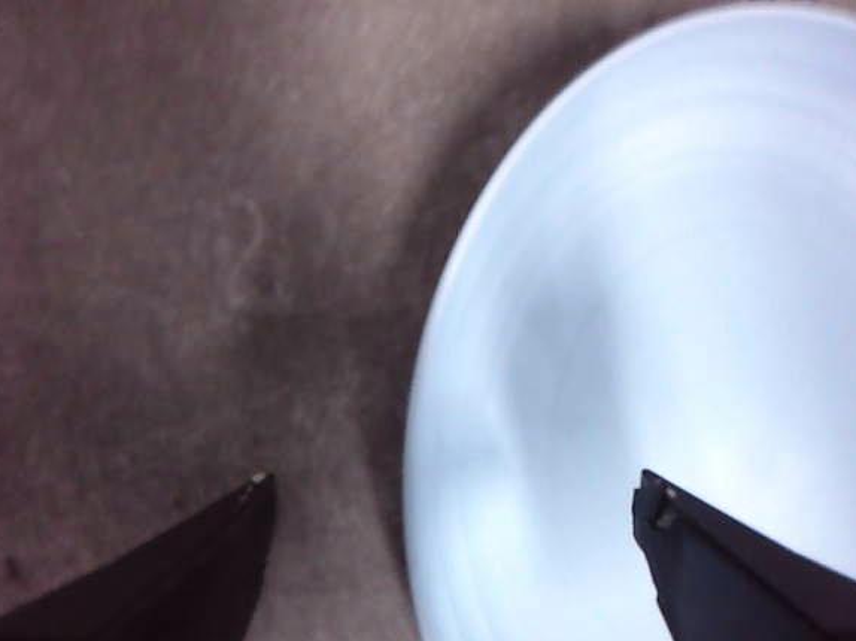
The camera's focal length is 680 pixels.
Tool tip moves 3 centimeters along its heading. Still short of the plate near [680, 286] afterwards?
yes
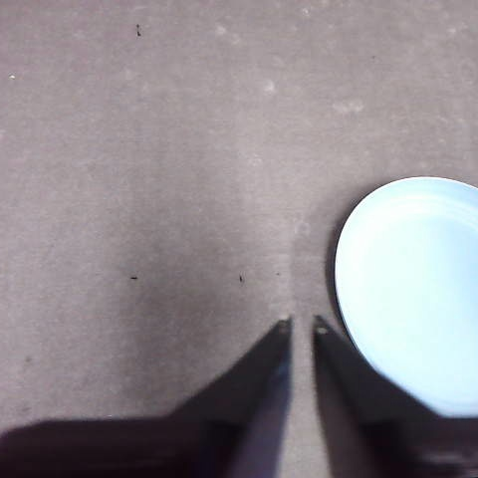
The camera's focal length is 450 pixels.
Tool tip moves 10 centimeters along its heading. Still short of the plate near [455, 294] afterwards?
yes
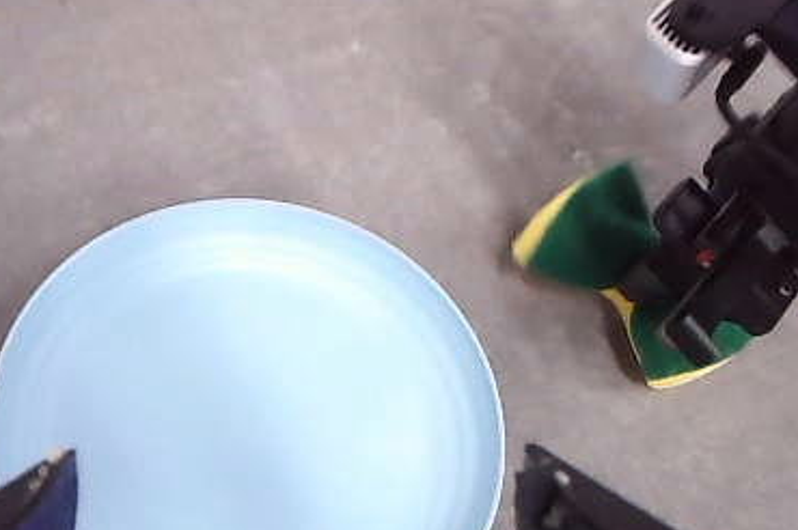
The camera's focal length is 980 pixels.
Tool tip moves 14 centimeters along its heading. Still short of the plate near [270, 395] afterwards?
yes
